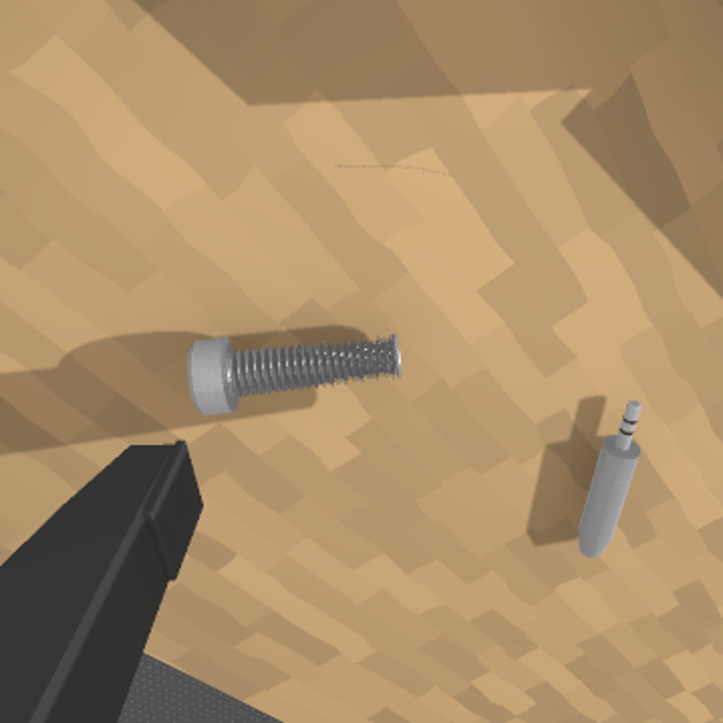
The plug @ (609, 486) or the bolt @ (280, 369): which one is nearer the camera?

The closer one is the bolt.

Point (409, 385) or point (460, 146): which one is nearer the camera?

The closer one is point (460, 146).

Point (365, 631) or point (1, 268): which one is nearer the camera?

The closer one is point (1, 268).

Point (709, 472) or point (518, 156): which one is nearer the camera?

The closer one is point (518, 156).

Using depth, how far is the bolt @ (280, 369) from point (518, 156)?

6.3 cm or so.

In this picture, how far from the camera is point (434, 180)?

Its depth is about 12.5 cm.

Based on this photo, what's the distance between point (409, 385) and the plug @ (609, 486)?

~6.0 cm

